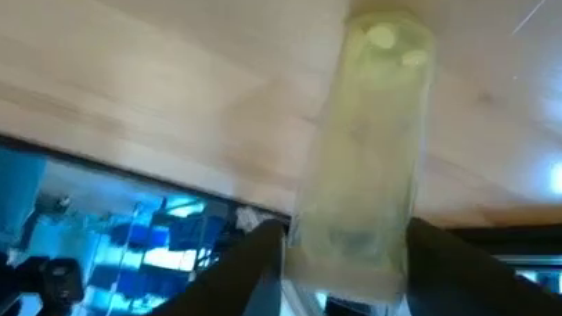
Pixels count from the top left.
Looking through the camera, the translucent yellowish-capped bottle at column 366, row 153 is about 100 mm away.
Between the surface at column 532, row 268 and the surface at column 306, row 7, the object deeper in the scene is the surface at column 532, row 268.
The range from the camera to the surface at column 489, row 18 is 97 mm.
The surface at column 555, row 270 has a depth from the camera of 260 mm.
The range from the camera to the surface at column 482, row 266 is 77 mm.
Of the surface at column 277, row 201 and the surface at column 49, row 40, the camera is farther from the surface at column 277, row 201.
